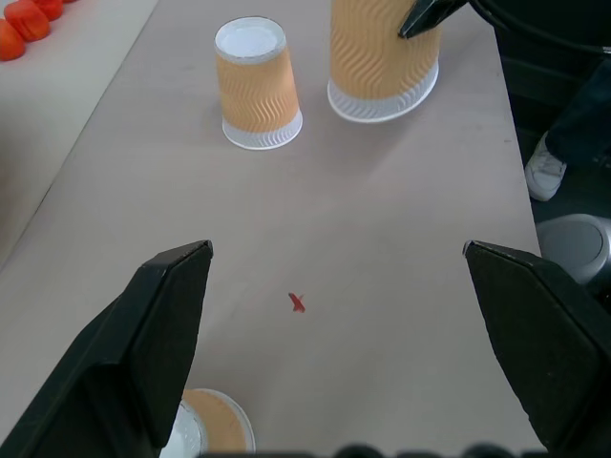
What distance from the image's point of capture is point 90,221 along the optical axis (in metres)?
0.29

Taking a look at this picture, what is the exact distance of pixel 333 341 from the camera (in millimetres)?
241

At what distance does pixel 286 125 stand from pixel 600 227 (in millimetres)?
343

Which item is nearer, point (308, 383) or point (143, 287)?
point (143, 287)

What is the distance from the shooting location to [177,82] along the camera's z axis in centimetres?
37.2

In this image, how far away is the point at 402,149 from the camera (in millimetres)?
319

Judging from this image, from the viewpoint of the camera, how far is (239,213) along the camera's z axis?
0.29m

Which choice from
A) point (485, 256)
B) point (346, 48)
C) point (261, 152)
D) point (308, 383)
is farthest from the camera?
point (261, 152)

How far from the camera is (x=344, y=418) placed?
21.7 cm

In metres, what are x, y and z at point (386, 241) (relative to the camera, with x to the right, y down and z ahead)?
(0.059, 0.008, 0.276)

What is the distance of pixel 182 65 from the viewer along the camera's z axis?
38.5cm

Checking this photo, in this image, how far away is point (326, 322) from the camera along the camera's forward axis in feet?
0.81

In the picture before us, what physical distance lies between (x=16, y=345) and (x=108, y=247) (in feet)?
0.28

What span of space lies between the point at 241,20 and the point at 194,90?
10.5cm

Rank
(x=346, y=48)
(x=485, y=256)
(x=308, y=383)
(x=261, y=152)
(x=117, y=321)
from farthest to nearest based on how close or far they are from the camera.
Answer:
(x=261, y=152) > (x=346, y=48) > (x=308, y=383) > (x=485, y=256) > (x=117, y=321)

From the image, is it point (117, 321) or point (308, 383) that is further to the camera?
point (308, 383)

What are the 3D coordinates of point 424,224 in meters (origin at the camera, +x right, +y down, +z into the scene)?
(0.089, -0.005, 0.281)

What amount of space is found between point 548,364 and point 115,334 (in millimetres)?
77

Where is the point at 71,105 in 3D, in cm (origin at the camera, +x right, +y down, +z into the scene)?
(-22.6, -12.2, 35.9)

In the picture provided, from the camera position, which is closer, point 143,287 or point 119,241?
point 143,287

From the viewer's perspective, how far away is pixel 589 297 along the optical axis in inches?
2.64

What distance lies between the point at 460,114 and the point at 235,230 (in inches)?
8.89

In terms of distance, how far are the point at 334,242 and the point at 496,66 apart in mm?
258
